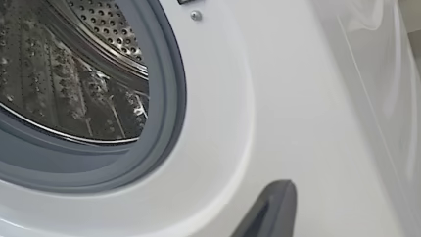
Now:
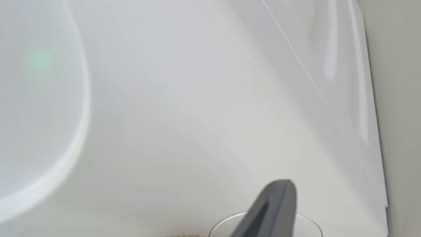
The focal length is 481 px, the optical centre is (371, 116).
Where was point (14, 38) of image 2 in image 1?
[207, 119]
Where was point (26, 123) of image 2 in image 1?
[190, 178]
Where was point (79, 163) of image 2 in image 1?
[219, 213]
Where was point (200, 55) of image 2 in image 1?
[330, 148]
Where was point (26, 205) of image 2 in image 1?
out of view
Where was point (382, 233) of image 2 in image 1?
out of view
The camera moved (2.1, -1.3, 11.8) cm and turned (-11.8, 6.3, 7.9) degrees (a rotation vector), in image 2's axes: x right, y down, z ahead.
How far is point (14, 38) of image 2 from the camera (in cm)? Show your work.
In image 1: (207, 119)
Lens distortion: too large to triangulate
Estimated depth ≈ 29.0 cm
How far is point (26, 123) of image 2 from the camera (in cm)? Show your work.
In image 1: (190, 178)
Lens distortion: too large to triangulate
Estimated depth ≈ 34.5 cm
